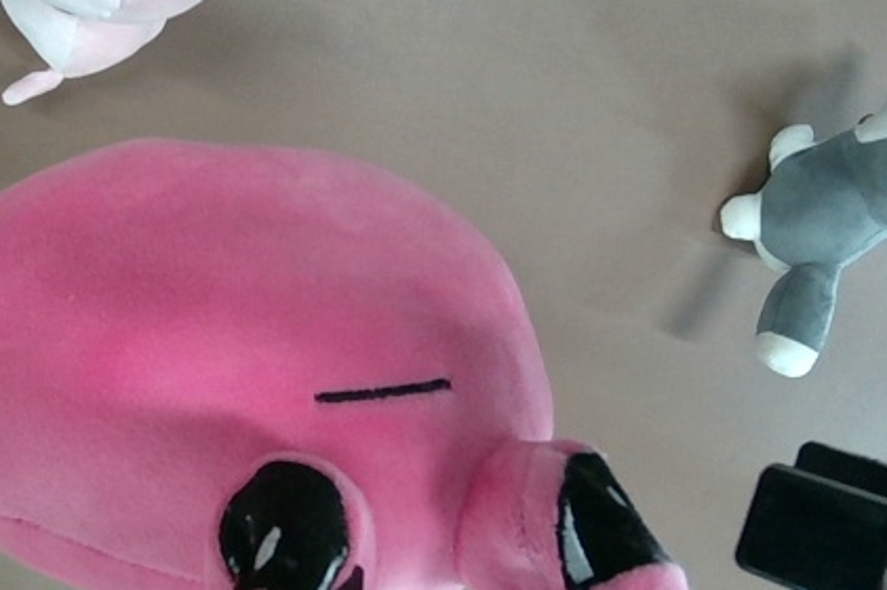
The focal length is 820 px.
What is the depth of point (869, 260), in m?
0.85
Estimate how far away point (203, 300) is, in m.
0.17
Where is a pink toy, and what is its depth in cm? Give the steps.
Pixel: (190, 365)
Edge pixels: (80, 587), (532, 328)
Apparent size = sqrt((532 - 80)**2 + (587 - 328)**2) = 521 px
True size ~ 11.3 cm
Depth = focal length * true size / apparent size = 820 * 11.3 / 521 = 17.8 cm
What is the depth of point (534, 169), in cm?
62.7
